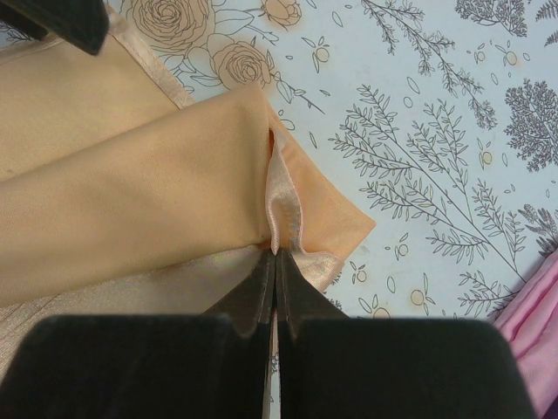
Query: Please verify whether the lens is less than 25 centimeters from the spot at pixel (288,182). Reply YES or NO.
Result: YES
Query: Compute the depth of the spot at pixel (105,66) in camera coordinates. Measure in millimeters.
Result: 145 millimeters.
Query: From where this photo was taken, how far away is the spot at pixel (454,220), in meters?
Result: The camera is 0.194 meters from the spot at pixel (454,220).
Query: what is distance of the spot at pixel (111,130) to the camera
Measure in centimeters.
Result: Somewhere near 14.4 centimeters.
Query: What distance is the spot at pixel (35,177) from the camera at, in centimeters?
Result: It's about 12.5 centimeters away.
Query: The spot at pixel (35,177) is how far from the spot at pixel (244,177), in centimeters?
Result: That's roughly 7.8 centimeters.
